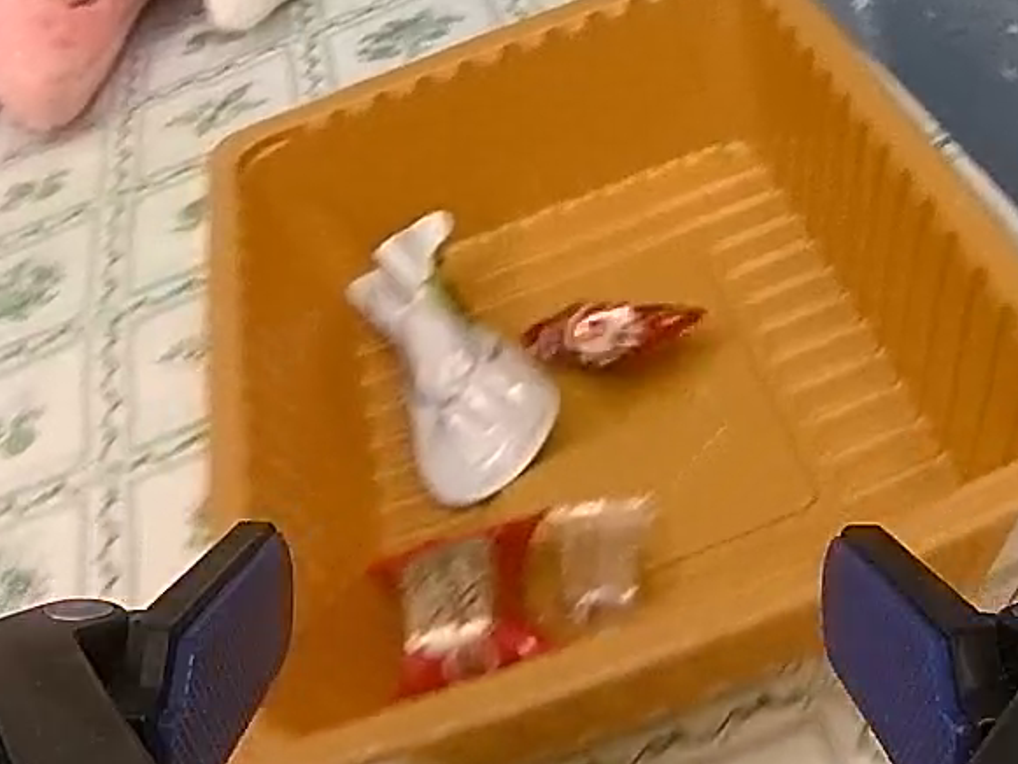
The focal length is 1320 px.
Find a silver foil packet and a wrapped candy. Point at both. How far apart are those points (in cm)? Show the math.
Silver foil packet: at (458, 386), depth ≈ 40.0 cm
Wrapped candy: at (610, 333), depth ≈ 39.9 cm
Difference in the image plane ≈ 4.9 cm
Depth difference = 40.0 − 39.9 = 0.1 cm
Total distance = √(difference in the image plane² + depth difference²) = √(4.9² + 0.1²) = 4.9 cm
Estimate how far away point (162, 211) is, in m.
0.561
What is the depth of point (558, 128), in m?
0.474
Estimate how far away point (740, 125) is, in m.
0.479
